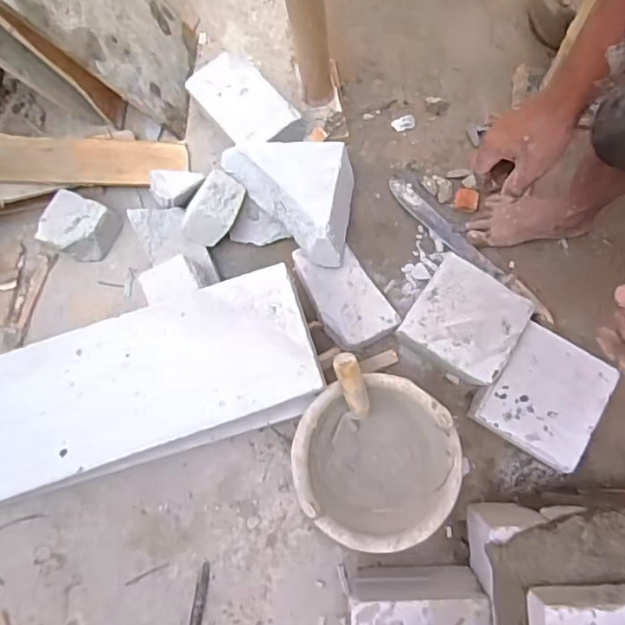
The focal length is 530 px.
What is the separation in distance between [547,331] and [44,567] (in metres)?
1.001

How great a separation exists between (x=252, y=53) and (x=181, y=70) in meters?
0.156

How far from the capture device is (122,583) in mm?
1005

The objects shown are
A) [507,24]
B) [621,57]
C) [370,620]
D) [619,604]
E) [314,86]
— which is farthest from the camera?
[507,24]

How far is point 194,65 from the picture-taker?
1182 millimetres

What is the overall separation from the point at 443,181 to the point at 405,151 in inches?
4.11

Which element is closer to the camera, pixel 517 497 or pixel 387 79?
pixel 517 497

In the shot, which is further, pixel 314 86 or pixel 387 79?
pixel 387 79

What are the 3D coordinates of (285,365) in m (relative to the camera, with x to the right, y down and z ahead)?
(-0.035, 0.077, 0.802)

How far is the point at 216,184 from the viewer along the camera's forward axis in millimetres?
985

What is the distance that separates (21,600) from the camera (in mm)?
1032

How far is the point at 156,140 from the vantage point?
3.811 ft

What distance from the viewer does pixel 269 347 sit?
2.649ft

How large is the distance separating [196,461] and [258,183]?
1.722 ft

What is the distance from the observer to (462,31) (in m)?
1.126

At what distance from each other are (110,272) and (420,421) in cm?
68.1

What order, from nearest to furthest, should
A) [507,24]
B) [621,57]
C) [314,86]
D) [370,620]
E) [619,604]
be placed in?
[621,57] < [619,604] < [370,620] < [314,86] < [507,24]

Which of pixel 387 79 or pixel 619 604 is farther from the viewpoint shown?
pixel 387 79

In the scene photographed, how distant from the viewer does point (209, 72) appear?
106.1cm

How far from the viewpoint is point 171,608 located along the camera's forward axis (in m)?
0.985

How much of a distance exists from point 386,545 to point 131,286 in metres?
0.693

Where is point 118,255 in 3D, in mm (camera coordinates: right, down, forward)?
(-380, -118, 1114)

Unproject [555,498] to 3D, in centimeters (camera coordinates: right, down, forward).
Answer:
(40.7, 30.9, 84.9)
